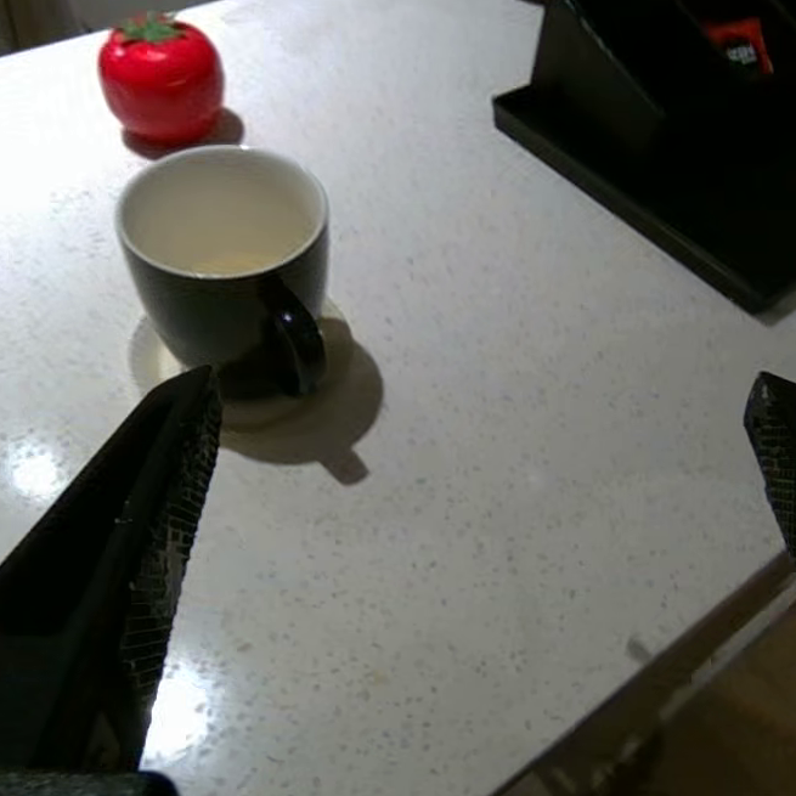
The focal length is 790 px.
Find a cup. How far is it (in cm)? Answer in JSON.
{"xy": [221, 209], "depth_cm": 37.6}
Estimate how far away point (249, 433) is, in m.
0.393
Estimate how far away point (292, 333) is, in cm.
33.3
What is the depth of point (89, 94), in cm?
56.2
